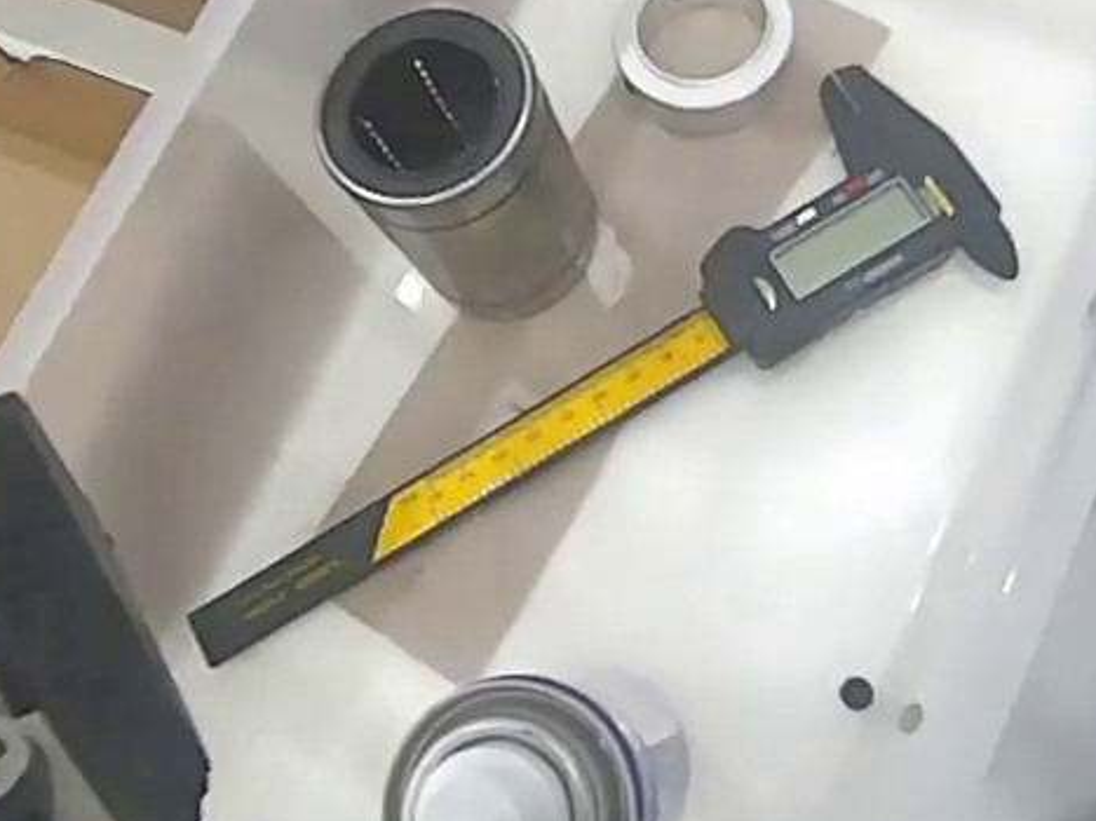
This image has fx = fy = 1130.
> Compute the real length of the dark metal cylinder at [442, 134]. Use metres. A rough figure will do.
around 0.08 metres
